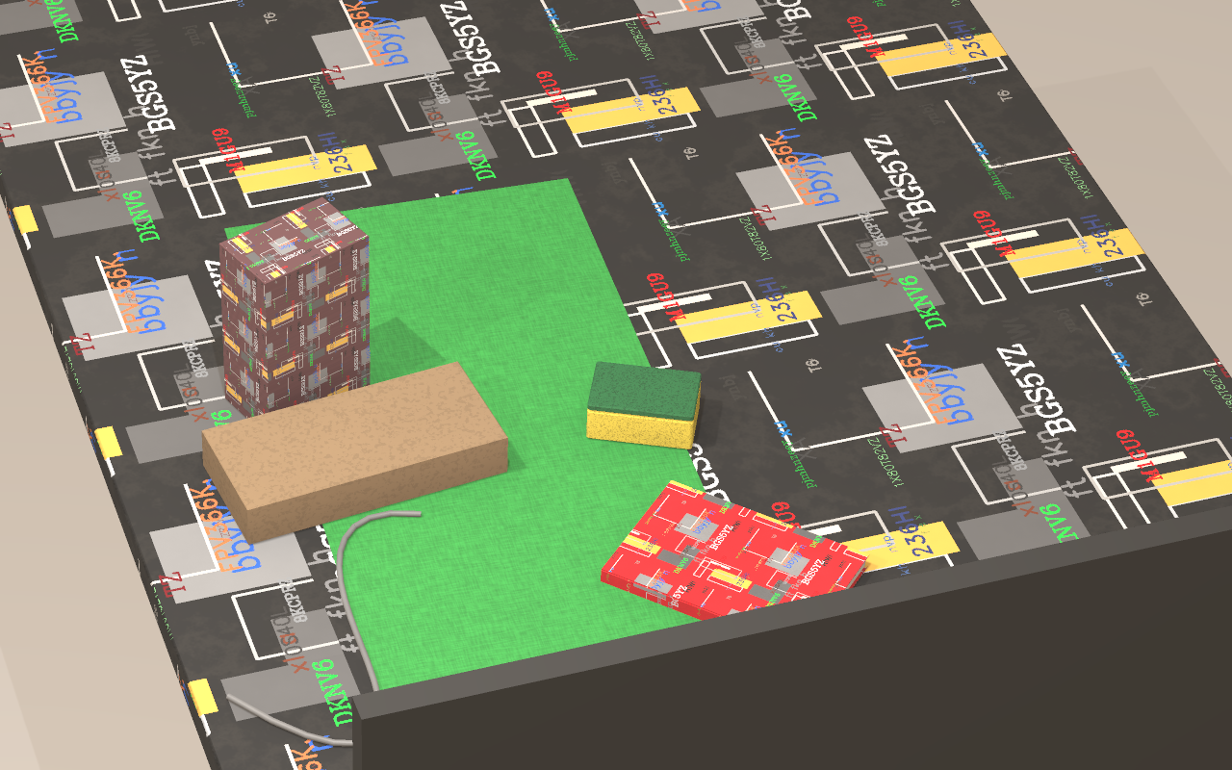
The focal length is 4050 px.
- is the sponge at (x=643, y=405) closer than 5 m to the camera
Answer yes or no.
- yes
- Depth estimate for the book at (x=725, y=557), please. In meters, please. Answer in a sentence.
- From the viewpoint of this photo, the book at (x=725, y=557) is 3.13 m away.
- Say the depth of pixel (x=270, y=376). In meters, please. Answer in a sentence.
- The estimated depth of pixel (x=270, y=376) from the camera is 3.19 m.
